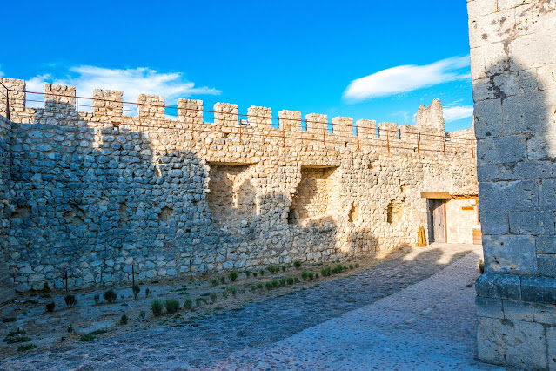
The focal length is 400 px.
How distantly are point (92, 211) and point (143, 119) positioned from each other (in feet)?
9.60

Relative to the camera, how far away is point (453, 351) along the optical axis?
501 centimetres

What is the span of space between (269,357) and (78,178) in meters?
7.66

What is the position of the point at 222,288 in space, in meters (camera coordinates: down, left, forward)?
(2.58, 1.40, 9.95)

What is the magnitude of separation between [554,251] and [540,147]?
1.15m

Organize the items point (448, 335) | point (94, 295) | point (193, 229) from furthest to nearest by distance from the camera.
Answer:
point (193, 229)
point (94, 295)
point (448, 335)

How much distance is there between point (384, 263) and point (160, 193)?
7.50m

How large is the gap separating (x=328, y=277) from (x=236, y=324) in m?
4.98

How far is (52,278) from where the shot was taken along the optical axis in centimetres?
964

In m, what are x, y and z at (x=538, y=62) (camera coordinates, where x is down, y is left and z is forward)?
(-1.40, -2.97, 4.53)

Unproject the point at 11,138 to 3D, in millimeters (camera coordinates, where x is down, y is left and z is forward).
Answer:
(-1155, 6482, 9664)

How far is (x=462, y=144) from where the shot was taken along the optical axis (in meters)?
19.2

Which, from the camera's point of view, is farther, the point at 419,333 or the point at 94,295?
the point at 94,295

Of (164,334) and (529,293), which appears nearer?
(529,293)

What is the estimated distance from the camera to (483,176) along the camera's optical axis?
480 centimetres

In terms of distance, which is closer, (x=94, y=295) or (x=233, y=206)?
(x=94, y=295)

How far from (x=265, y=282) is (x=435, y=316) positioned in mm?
4851

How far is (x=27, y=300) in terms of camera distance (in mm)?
8844

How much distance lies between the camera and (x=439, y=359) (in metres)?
4.76

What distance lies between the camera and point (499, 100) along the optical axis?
15.6 ft

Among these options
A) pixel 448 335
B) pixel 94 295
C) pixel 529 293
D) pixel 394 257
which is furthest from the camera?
pixel 394 257

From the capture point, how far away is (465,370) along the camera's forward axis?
4375mm

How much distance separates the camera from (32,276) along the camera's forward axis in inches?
372
